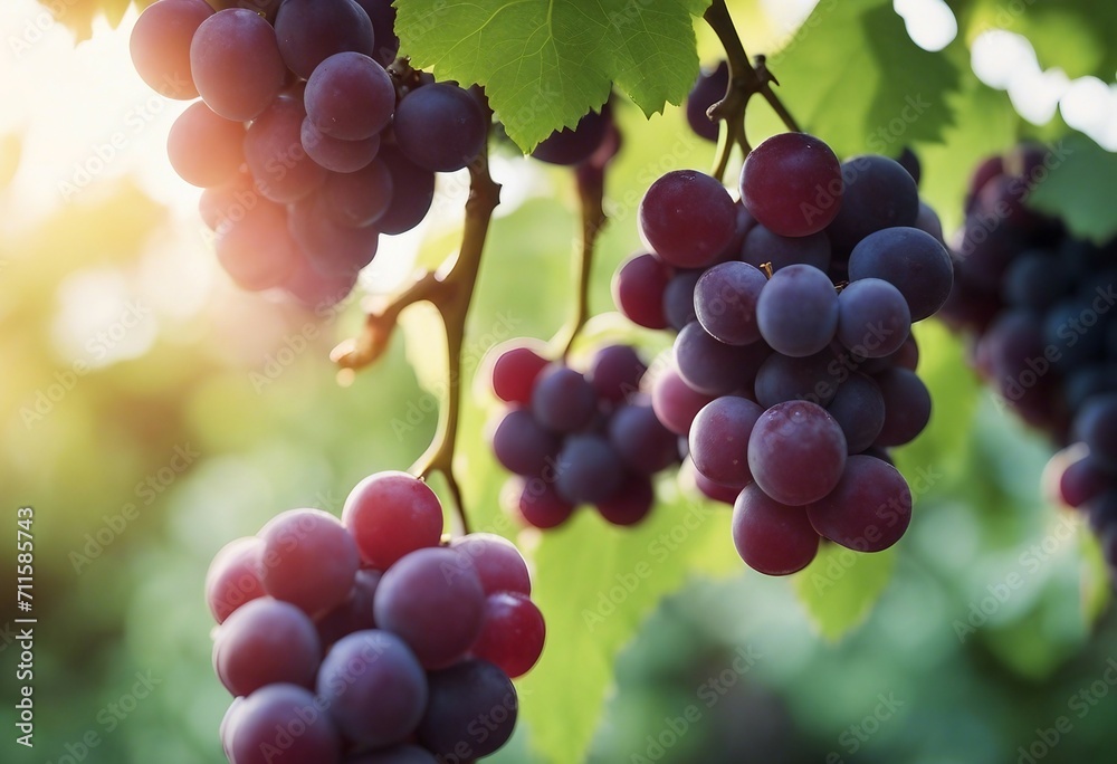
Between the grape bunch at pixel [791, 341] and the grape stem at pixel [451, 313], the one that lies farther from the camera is the grape stem.
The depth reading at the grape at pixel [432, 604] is 268 millimeters.
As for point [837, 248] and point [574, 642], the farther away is point [574, 642].
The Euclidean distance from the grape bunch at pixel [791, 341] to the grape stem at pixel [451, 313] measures 89 millimeters.
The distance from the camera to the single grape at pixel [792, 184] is 271 millimeters.
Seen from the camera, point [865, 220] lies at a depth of 281 millimeters.
